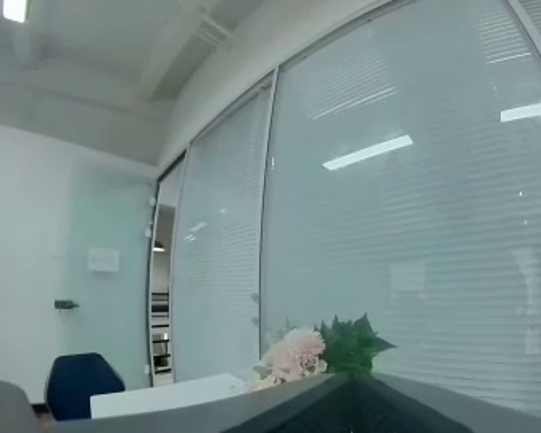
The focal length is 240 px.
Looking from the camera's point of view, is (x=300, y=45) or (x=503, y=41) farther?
(x=300, y=45)

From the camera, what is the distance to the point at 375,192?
0.651 m

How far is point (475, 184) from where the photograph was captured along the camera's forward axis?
0.436m

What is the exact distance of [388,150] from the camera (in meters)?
0.649

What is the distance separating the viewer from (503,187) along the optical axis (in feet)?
1.256

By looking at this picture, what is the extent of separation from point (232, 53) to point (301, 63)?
107.1cm

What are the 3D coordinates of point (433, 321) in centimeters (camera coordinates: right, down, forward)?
(37.0, 24.5, 44.4)

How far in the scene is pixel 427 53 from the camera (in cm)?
61.2

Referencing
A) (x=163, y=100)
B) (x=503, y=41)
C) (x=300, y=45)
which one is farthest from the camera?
(x=163, y=100)

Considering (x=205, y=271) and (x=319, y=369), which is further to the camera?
(x=205, y=271)

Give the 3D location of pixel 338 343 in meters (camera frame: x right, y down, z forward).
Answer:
(0.102, 0.207, 0.350)

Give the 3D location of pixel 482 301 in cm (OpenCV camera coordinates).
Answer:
(44.6, 18.0, 36.8)

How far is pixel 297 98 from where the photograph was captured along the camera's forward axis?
3.489 feet

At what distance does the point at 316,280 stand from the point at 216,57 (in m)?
2.359

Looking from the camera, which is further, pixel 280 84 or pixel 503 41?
pixel 280 84

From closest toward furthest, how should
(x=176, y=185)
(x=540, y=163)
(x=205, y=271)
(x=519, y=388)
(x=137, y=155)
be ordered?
(x=519, y=388) < (x=540, y=163) < (x=205, y=271) < (x=176, y=185) < (x=137, y=155)

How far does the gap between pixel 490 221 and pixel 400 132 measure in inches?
14.43

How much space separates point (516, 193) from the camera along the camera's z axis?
1.172 ft

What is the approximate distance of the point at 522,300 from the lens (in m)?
0.300

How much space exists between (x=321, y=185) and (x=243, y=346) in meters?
0.730

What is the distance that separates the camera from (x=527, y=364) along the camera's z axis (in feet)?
0.831

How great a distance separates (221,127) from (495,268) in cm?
164.8

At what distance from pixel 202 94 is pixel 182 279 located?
61.66 inches
